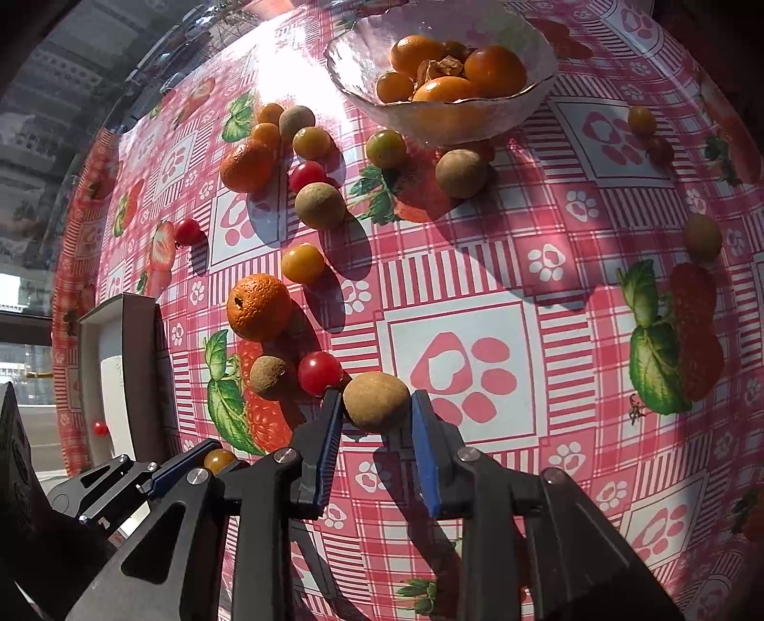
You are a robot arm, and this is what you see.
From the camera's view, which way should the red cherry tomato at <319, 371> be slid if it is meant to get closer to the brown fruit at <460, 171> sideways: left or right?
Right
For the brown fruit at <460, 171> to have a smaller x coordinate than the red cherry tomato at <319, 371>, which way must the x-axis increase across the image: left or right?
Left
